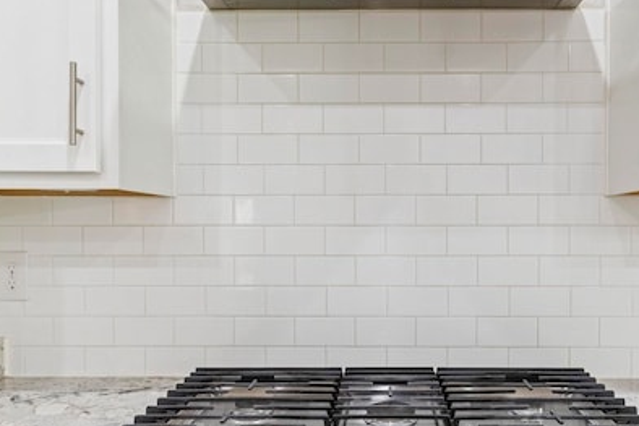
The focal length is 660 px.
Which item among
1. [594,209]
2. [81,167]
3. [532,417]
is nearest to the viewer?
[532,417]

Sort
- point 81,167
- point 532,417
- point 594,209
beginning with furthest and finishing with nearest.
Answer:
point 594,209, point 81,167, point 532,417

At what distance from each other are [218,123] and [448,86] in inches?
24.1

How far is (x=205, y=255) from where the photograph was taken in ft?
5.80

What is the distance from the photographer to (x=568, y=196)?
65.9 inches

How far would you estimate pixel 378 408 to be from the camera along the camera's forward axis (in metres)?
1.27

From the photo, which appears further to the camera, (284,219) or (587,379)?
(284,219)

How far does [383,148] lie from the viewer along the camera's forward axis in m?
1.73

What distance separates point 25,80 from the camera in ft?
4.64

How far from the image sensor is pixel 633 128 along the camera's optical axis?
150 centimetres

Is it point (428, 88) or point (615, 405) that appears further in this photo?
point (428, 88)

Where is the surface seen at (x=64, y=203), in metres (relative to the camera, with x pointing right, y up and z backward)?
(-0.67, 0.02, -1.80)

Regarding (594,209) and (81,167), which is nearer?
(81,167)

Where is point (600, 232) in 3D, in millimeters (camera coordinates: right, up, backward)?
(735, -50, -1661)

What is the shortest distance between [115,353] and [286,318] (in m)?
0.46

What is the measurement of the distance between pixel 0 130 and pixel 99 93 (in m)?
0.21

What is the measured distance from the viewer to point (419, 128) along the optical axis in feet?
5.63

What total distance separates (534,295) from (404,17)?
805 millimetres

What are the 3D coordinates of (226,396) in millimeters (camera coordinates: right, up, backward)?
(-197, -391, -1413)

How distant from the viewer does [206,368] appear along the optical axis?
1.66 m

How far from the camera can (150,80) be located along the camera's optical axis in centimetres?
163

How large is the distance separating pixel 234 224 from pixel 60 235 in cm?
46

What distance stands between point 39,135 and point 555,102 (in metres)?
1.23
